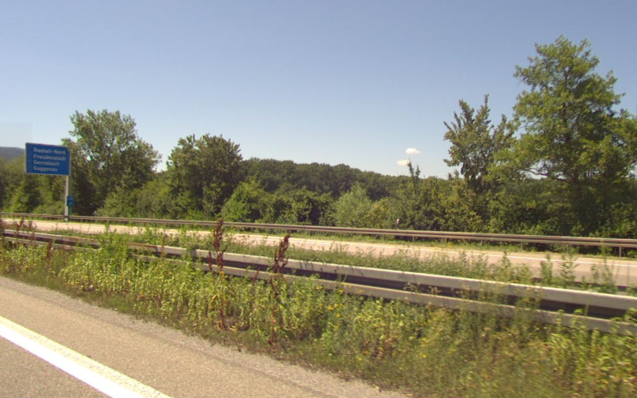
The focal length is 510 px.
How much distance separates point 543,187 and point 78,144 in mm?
53442

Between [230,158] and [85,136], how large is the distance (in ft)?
90.7

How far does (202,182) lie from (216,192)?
9.47ft

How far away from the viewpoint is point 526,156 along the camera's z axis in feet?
80.5

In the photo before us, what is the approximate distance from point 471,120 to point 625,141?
9533mm

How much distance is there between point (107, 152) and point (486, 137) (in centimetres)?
4744

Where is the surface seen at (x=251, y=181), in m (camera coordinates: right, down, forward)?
(-5.75, -1.44, 44.12)

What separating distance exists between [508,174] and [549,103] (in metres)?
3.66

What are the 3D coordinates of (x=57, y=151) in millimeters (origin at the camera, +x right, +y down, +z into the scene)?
(-31389, -5525, 61461)

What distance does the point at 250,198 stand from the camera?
4223 cm

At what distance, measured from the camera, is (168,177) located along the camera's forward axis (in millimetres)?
49781

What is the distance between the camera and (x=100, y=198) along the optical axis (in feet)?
206

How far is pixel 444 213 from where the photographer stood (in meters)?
28.7

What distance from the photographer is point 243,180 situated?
45.2 meters

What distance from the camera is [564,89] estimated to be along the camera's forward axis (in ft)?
79.3

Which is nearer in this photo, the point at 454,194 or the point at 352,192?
the point at 454,194

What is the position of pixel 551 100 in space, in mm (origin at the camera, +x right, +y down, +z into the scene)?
(10809, -4429, 23760)

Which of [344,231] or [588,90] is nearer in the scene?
[588,90]

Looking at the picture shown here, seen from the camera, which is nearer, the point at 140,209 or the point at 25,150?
the point at 140,209

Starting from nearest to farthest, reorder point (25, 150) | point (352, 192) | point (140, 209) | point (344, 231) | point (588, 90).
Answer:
point (588, 90), point (344, 231), point (352, 192), point (140, 209), point (25, 150)

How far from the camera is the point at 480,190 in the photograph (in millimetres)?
30946

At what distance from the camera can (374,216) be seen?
32.7 meters

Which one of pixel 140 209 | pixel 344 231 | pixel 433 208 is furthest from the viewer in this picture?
pixel 140 209
